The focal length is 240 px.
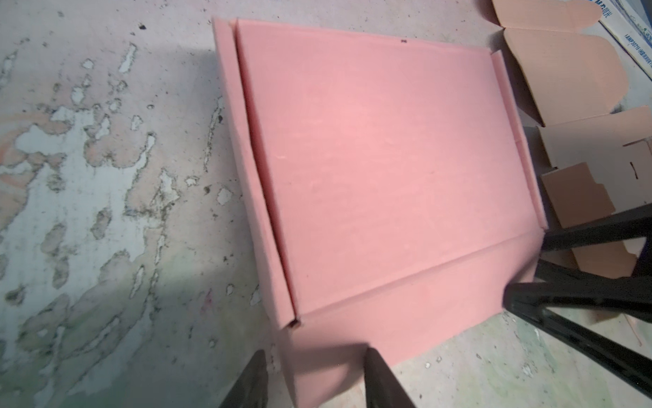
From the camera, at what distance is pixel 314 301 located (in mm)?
80

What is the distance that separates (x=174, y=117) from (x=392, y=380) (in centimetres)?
14.4

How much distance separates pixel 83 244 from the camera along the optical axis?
93 millimetres

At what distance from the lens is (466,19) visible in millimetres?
243

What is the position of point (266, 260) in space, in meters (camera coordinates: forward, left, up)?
(0.079, 0.021, -0.018)

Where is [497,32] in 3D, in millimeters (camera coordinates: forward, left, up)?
(258, -168, 156)

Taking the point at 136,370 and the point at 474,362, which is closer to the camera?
the point at 136,370

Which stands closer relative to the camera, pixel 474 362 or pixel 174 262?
pixel 174 262

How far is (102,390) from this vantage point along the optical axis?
8.3 cm

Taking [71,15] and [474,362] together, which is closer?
[71,15]

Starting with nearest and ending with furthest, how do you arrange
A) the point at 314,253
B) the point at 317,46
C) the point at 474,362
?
the point at 314,253
the point at 317,46
the point at 474,362

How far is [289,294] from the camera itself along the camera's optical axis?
0.256 ft

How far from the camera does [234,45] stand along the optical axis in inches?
3.58

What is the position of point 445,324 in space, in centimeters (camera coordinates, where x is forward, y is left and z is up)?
(11.3, -5.7, -5.4)

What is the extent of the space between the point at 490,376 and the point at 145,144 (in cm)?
24.0

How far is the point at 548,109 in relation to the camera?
25.9 cm

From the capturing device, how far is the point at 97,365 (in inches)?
3.32

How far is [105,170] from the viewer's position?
103 mm

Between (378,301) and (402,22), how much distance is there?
0.21 meters

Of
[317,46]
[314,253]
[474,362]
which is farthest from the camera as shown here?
[474,362]

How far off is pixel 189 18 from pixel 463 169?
0.17 meters

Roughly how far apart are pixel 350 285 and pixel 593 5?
500mm

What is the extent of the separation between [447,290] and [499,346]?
0.10 meters
